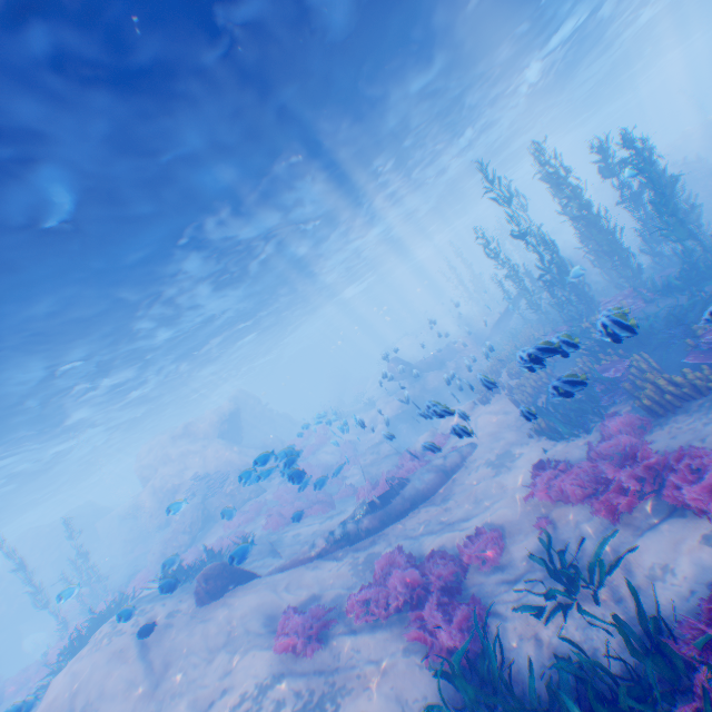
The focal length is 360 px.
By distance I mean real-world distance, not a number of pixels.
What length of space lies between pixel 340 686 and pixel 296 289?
26.5 metres

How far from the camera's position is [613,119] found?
6831 cm

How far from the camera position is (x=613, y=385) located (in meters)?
10.2

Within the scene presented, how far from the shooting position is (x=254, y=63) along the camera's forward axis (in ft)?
28.8

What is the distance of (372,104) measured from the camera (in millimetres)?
13406

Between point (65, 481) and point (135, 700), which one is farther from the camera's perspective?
point (65, 481)

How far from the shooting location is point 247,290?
894 inches

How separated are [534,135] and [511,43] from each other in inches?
952

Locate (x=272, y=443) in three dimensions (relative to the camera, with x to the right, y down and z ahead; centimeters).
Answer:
(-703, 731, 2978)

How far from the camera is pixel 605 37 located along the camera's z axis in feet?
77.4

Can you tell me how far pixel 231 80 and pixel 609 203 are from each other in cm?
4166

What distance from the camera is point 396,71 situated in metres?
12.6

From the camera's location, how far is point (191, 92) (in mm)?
8391

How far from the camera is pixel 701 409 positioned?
23.9 feet

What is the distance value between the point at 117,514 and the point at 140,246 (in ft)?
115

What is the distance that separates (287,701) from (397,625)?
101 inches

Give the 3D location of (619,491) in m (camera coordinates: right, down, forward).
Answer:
(4.99, 2.56, 6.75)

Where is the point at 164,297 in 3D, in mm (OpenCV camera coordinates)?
(-8844, -2692, 16406)

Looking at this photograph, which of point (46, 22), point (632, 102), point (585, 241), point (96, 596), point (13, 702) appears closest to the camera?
point (46, 22)

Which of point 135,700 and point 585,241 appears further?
point 585,241

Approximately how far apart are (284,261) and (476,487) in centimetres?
1719

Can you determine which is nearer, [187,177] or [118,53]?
[118,53]

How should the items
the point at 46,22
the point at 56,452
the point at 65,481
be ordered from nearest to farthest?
1. the point at 46,22
2. the point at 56,452
3. the point at 65,481
